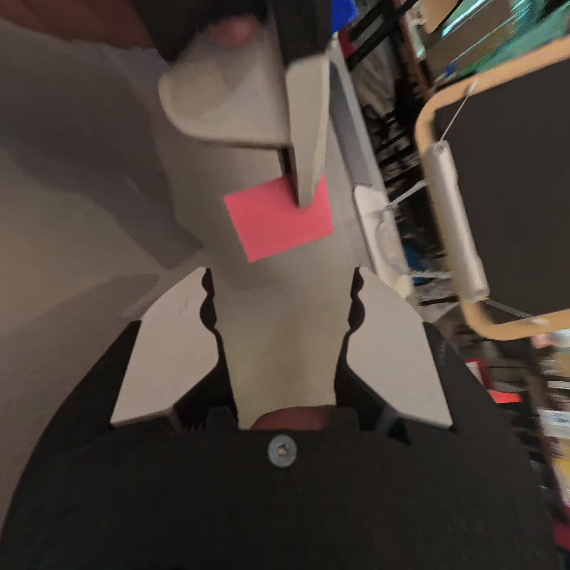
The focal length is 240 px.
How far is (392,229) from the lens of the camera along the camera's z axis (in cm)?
51.1

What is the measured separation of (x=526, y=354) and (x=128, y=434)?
492.6 centimetres

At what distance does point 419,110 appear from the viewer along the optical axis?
6.195 ft

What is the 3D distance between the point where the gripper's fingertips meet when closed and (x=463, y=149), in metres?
0.319

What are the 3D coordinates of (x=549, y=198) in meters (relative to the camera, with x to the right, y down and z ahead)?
(0.321, -0.105, 0.290)

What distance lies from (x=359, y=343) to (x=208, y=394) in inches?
1.93

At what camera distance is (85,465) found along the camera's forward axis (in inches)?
1.97

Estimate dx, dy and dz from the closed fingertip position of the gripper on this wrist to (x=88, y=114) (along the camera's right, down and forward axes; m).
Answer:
(-0.122, -0.096, 0.006)

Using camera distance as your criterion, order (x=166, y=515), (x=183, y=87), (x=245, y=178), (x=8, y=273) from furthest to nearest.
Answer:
1. (x=245, y=178)
2. (x=8, y=273)
3. (x=183, y=87)
4. (x=166, y=515)

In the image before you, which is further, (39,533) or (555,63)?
(555,63)

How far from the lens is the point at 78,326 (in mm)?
124

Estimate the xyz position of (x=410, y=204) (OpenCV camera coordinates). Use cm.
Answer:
(84.8, -54.4, 162.1)

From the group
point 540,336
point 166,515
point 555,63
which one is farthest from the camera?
point 540,336

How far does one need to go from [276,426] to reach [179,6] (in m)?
0.145

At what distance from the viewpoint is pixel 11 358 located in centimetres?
10.6

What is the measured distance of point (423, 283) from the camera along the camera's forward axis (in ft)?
7.207

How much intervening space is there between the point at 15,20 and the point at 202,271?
10.7 centimetres

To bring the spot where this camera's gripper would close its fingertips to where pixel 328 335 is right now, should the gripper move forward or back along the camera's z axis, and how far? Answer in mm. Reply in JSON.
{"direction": "forward", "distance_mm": 137}

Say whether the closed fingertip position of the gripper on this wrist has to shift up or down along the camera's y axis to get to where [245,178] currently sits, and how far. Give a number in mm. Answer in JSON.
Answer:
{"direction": "up", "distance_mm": 94}

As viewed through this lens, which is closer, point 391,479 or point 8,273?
point 391,479

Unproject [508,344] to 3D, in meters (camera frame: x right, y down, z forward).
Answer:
(3.416, 0.907, 3.662)

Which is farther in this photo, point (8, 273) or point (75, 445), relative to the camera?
point (8, 273)

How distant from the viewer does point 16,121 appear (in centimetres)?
12.4

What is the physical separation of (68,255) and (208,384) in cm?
12.0

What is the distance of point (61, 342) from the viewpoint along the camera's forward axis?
0.389 ft

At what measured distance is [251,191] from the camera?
4.66 inches

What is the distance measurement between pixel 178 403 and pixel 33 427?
10.1cm
